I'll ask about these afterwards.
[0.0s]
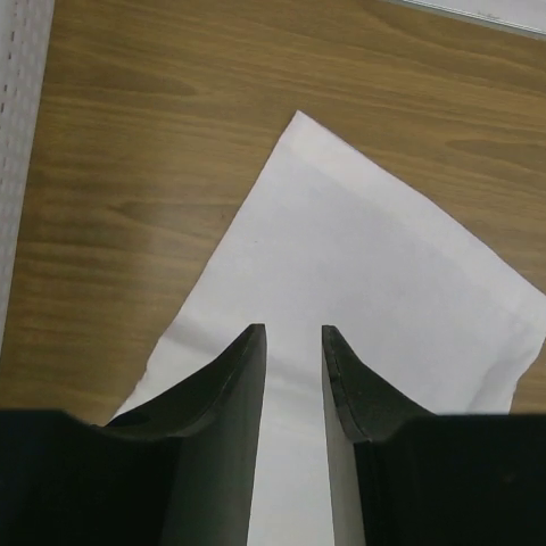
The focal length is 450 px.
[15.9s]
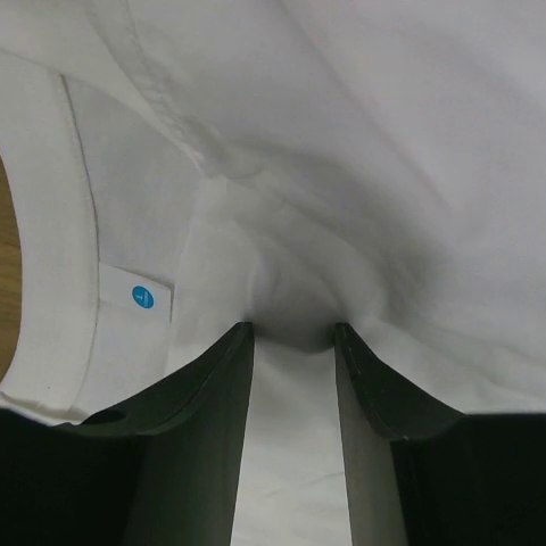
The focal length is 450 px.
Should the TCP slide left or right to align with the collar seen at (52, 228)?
left
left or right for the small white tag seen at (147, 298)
left
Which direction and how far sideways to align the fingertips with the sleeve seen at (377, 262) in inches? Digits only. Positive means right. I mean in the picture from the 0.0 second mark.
1.8
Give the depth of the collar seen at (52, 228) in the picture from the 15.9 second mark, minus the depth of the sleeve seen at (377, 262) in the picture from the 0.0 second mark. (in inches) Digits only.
-4.6
